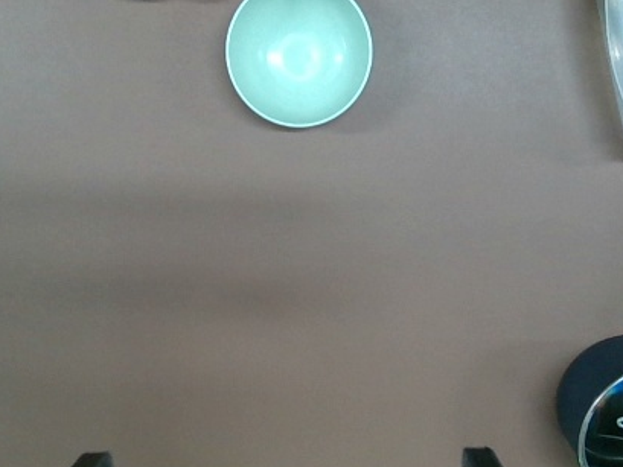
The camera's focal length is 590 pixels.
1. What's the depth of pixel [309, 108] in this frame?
593 mm.
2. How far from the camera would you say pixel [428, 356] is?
653 mm.
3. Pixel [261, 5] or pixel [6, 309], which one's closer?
Pixel [261, 5].
